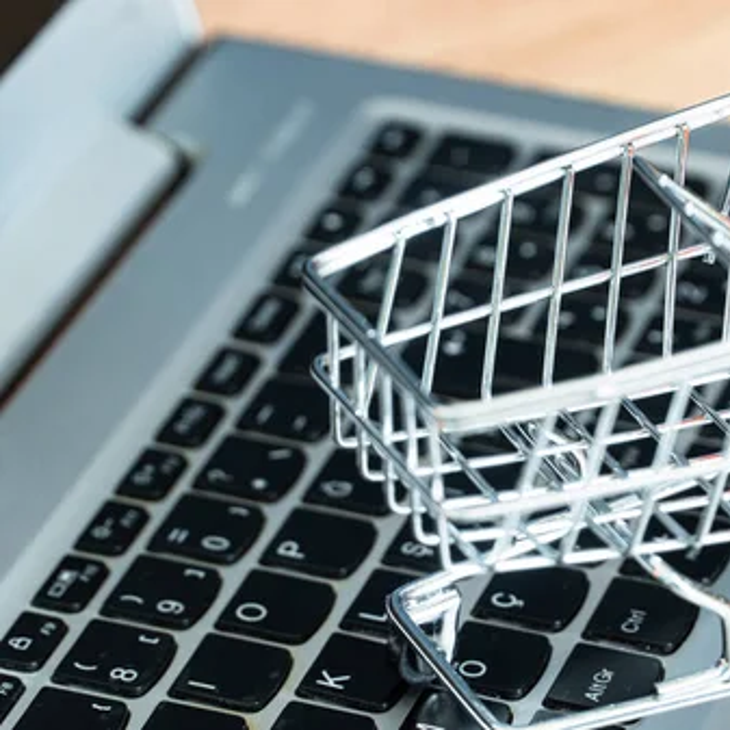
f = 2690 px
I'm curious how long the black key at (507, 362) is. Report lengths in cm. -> 3.8
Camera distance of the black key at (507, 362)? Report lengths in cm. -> 53.4
